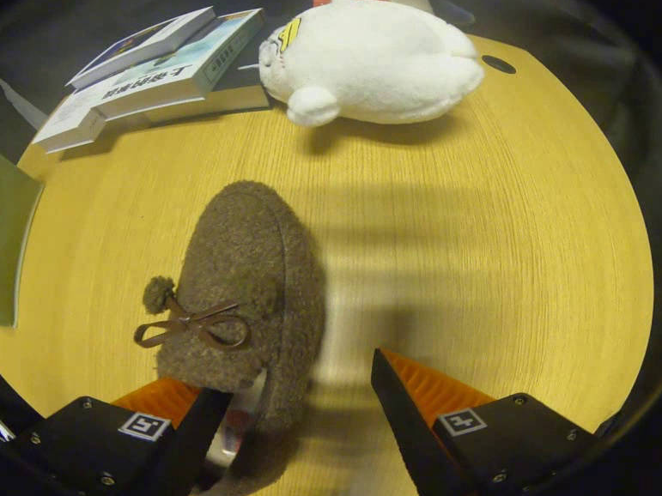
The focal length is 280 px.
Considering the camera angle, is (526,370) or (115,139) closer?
(526,370)

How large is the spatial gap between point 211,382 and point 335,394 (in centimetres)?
9.7

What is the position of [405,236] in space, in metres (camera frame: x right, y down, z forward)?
(0.055, -0.010, 0.202)

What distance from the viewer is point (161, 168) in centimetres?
25.0

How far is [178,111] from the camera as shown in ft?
0.777

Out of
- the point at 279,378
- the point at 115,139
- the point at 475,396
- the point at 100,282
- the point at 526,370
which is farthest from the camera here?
the point at 115,139

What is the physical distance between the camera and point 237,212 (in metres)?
0.157

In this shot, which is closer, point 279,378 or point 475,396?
point 475,396

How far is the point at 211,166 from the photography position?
0.244 meters

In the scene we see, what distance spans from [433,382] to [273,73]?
251mm

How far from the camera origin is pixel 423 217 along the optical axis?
206 millimetres

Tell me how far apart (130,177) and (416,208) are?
299mm

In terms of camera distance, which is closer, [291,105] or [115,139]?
[291,105]

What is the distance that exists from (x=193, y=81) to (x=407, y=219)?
23.6 centimetres

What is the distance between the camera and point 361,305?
18.7cm

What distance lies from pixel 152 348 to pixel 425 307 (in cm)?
21.5

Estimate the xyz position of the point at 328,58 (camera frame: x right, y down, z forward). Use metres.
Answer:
(0.002, -0.146, 0.149)

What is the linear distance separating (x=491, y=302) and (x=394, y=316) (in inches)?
2.93

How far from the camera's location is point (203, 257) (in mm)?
145

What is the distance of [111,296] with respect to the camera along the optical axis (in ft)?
0.658

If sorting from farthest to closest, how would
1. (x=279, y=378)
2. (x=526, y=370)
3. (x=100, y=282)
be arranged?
(x=100, y=282) > (x=526, y=370) > (x=279, y=378)

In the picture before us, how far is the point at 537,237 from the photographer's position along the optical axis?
0.624ft

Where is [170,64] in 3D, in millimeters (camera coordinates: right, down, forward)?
(-168, -233, 206)
